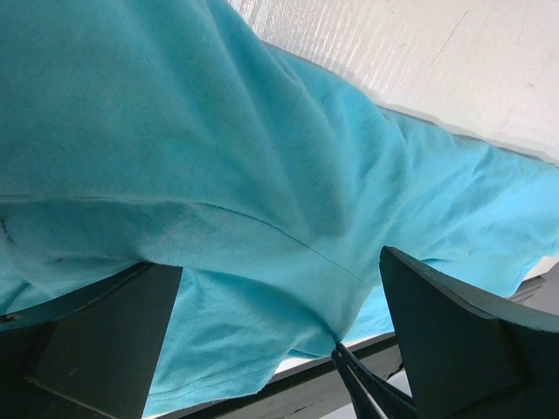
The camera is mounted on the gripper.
- distance from camera to the surface at <349, 29>?
- 12.1 cm
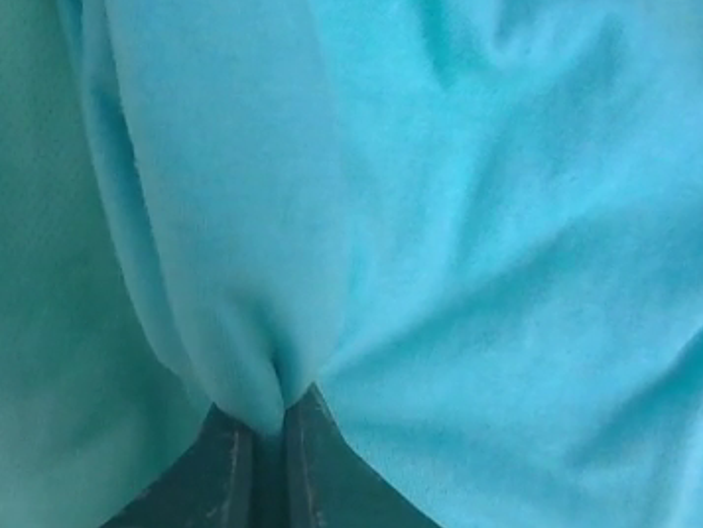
- distance from camera to the surface at <138, 402>?
- 14.4 cm
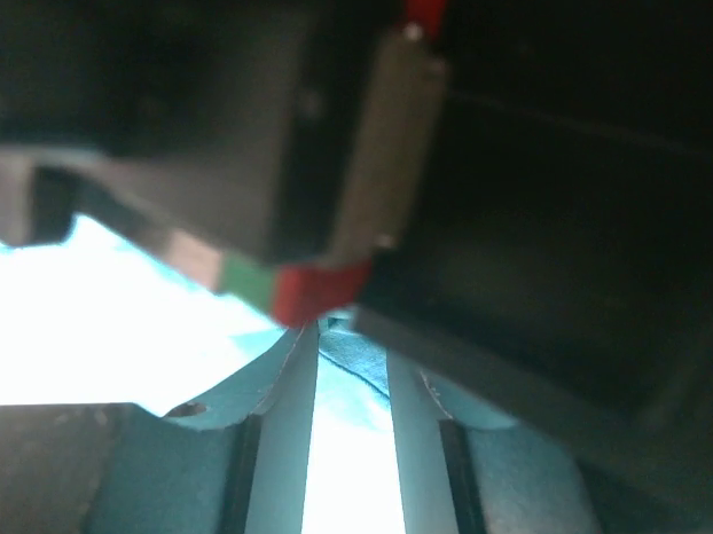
- distance from camera to the surface at <626, 141>?
- 2.8 cm
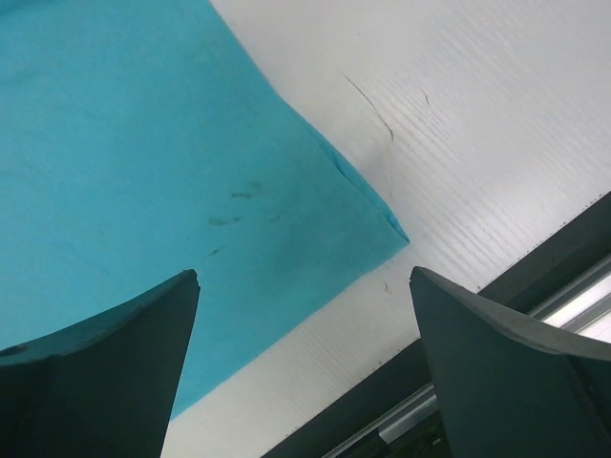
- distance from camera to the surface at <267, 246>?
- 25.5 cm
